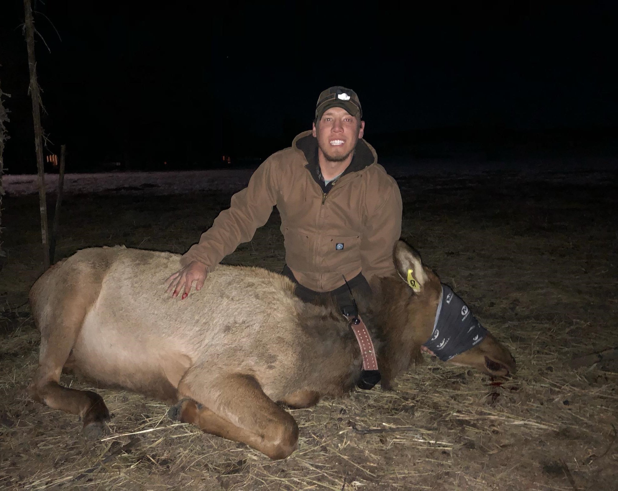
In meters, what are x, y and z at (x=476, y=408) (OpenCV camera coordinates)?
(1.21, 1.17, 3.18)

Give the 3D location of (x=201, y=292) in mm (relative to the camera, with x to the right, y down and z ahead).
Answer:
(-808, 356, 3314)

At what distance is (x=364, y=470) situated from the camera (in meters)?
2.62

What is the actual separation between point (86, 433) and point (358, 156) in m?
2.87

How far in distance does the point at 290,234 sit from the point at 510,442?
7.39 ft

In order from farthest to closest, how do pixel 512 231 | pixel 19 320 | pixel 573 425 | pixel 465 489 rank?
pixel 512 231 → pixel 19 320 → pixel 573 425 → pixel 465 489

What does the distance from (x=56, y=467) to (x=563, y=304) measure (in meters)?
4.88

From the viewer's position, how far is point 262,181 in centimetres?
381

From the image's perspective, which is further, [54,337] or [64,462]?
[54,337]

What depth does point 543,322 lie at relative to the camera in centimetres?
443

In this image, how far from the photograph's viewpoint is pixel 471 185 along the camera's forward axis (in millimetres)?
16484

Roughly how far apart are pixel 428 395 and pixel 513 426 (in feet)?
2.00

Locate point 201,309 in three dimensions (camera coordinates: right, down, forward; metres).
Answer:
(-0.78, 0.47, 3.23)

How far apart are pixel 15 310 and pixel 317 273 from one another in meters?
3.36

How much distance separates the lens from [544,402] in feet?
10.5

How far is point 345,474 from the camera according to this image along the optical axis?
8.51 ft

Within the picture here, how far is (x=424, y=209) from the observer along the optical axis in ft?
36.8

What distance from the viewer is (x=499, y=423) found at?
302 cm

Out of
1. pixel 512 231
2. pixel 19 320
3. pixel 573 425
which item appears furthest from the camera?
pixel 512 231

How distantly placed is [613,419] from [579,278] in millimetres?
3000

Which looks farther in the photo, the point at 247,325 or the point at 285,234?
the point at 285,234

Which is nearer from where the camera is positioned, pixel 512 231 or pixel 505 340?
pixel 505 340

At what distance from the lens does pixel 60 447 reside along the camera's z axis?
2777 millimetres
